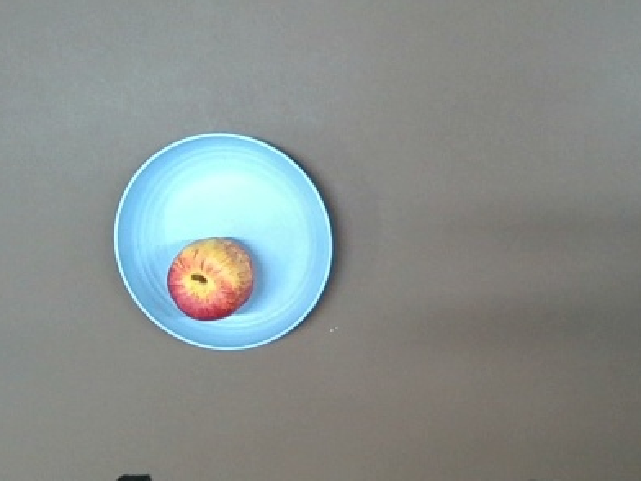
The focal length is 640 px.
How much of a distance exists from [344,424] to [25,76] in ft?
1.448

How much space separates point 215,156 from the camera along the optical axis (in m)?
0.591

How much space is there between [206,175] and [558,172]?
32.4 cm

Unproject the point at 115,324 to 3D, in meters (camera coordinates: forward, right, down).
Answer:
(0.633, -0.199, 0.083)

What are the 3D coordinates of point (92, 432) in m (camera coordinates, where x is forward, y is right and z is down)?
(0.651, -0.229, 0.195)

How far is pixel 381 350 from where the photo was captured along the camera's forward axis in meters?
0.608

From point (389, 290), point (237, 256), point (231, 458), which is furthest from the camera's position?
point (231, 458)

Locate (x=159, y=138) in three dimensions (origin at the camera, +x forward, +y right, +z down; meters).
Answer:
(0.605, -0.147, -0.093)

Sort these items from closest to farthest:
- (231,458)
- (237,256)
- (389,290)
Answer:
1. (237,256)
2. (389,290)
3. (231,458)

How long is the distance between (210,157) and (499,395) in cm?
35.6

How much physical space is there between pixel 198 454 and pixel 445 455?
249mm

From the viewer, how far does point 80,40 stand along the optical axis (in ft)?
1.974

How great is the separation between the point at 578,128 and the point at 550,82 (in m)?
0.049

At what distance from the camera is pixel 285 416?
0.628m

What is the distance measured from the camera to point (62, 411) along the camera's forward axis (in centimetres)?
65.1

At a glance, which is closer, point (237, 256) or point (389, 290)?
point (237, 256)

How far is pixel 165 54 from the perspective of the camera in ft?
1.951

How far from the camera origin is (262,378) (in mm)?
625

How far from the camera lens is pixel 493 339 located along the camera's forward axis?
1.953 ft

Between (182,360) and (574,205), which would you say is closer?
(574,205)

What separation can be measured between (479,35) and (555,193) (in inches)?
6.23

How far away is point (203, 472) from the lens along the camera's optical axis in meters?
0.645

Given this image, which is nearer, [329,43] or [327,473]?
[329,43]
